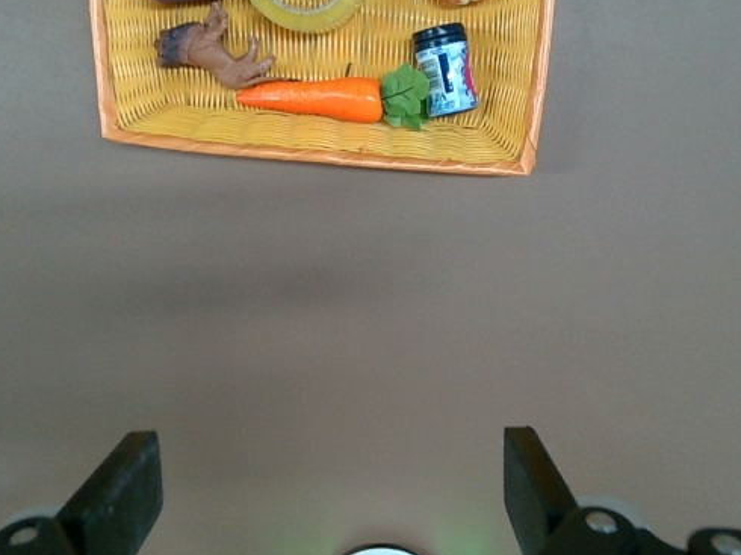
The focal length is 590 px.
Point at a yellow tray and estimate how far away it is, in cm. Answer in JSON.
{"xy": [151, 108], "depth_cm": 56.1}
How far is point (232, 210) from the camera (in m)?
0.603
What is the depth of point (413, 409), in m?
0.643
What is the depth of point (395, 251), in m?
0.606
